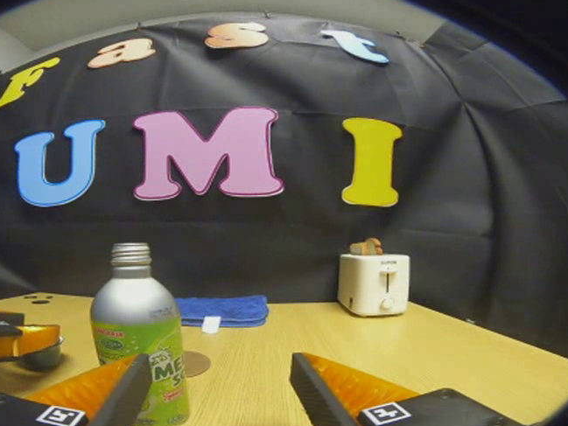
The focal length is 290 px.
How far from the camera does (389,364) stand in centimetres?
29.0

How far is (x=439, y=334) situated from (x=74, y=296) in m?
0.88

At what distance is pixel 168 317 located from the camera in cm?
14.9

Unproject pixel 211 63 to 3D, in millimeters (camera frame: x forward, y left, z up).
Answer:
(631, 159, 465)

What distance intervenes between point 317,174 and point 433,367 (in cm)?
51.3

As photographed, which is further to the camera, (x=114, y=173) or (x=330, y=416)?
(x=114, y=173)

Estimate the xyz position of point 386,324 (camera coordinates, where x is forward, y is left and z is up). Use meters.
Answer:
(0.463, -0.205, -0.222)

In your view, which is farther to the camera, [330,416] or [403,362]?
[403,362]

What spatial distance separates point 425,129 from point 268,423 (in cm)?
79.8

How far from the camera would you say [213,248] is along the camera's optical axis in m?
0.64

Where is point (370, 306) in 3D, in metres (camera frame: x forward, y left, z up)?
(0.505, -0.180, -0.198)

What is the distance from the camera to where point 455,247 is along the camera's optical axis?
673 mm

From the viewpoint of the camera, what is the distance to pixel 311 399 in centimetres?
10.0

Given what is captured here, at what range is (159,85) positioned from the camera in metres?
0.60

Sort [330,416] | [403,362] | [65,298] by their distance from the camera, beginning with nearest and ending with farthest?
[330,416] < [403,362] < [65,298]

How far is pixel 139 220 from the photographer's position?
1.977 ft

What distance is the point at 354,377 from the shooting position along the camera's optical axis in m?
0.11

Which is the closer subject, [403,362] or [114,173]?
[403,362]

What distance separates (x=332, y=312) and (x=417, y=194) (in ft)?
1.31

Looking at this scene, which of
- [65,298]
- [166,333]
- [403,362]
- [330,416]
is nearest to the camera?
[330,416]

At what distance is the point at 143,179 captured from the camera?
0.60 metres

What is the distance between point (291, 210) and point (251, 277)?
0.21 m

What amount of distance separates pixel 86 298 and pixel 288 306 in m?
0.55
